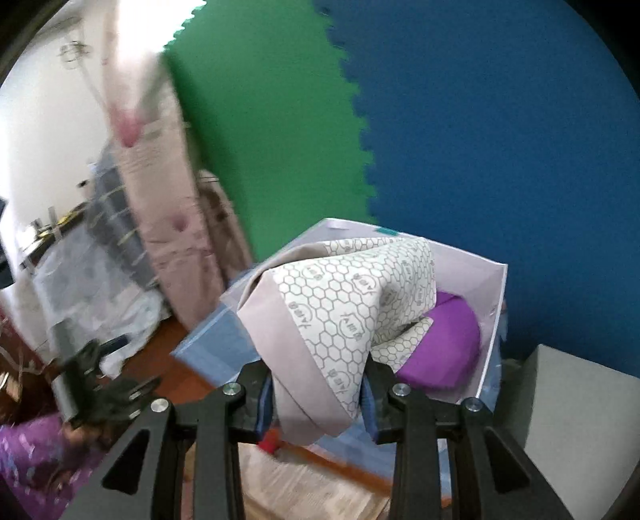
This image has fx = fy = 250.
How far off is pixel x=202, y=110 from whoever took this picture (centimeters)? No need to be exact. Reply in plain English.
Looking through the camera, pixel x=202, y=110 is about 61 cm away.
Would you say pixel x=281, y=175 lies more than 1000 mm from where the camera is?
No.
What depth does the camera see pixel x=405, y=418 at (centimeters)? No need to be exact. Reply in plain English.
Measured from the camera, pixel x=405, y=418 is 7 cm away.
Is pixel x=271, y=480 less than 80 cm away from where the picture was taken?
Yes.
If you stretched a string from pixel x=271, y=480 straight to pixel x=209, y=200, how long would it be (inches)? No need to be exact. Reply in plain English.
As the crow flies, pixel x=271, y=480 to pixel x=209, y=200 is 34 in.
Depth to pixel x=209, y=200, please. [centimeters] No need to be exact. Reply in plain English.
In camera coordinates, pixel x=209, y=200 has a depth of 79 cm.
